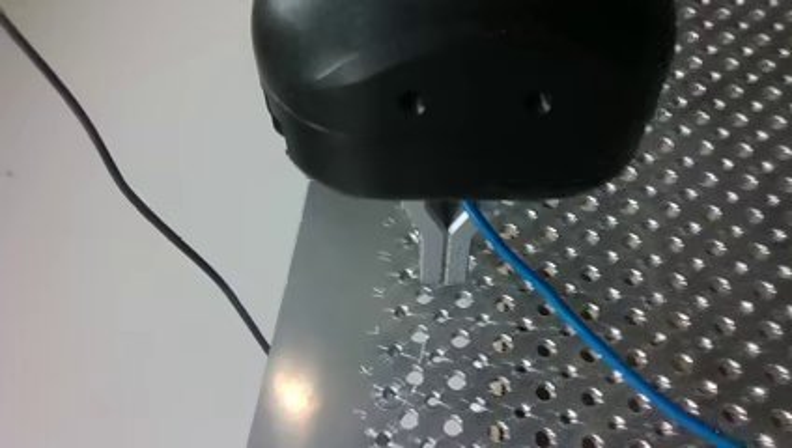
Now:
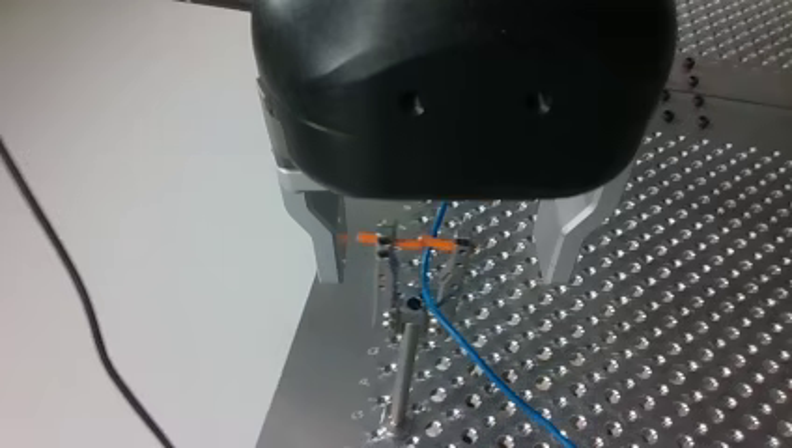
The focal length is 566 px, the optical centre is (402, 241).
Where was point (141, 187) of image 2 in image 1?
[140, 24]
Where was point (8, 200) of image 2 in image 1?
[14, 57]
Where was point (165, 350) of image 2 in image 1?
[188, 181]
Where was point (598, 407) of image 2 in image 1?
[651, 191]
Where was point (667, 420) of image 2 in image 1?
[732, 196]
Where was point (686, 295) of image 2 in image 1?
[756, 61]
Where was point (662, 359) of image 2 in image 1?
[726, 133]
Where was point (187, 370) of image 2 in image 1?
[213, 198]
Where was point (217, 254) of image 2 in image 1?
[227, 82]
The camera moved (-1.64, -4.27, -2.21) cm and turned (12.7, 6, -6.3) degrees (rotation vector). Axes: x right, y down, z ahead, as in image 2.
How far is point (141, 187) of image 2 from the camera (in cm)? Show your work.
Same point in image 1: (140, 24)
Lens distortion: small
With the camera's turn undone = (140, 24) rotated by (-12.7, -6, 6.3) degrees = (103, 122)
Shift in y = 122 - 187 = -65 px
Pixels from centre = 122 - 241 = -119 px
Depth = (focal length × move down - pixels from centre × move ahead) / shift = (566 × (-4.27) - (-119) × (-2.21)) / (-65) = (-2416.82 - 262.99) / (-65) = -2679.81 / (-65) = 41.2 cm
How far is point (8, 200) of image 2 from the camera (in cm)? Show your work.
Same point in image 1: (14, 57)
Lens distortion: small
With the camera's turn undone = (14, 57) rotated by (-12.7, -6, 6.3) degrees = (-38, 135)
Shift in y = 135 - 200 = -65 px
Pixels from centre = 135 - 241 = -106 px
Depth = (focal length × move down - pixels from centre × move ahead) / shift = (566 × (-4.27) - (-106) × (-2.21)) / (-65) = (-2416.82 - 234.26) / (-65) = -2651.08 / (-65) = 40.8 cm
